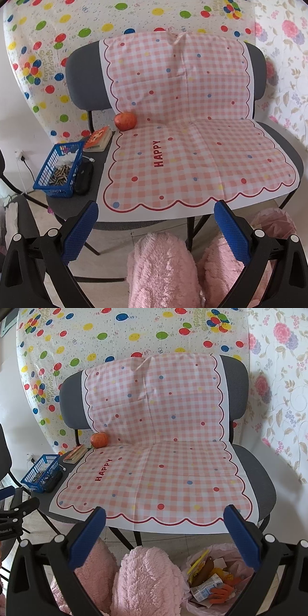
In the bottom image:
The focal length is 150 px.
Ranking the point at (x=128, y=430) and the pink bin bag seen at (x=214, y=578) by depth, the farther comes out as the point at (x=128, y=430).
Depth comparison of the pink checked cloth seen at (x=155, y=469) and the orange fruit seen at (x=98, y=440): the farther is the orange fruit.
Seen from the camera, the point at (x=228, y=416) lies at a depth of 0.485 metres.
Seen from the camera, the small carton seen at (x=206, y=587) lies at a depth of 0.308 metres.
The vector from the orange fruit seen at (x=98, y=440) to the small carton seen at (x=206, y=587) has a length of 0.681 metres.
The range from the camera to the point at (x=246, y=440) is 0.745 metres.
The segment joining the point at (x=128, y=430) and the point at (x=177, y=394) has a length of 0.235 metres.
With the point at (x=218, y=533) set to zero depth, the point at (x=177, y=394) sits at 0.213 metres.
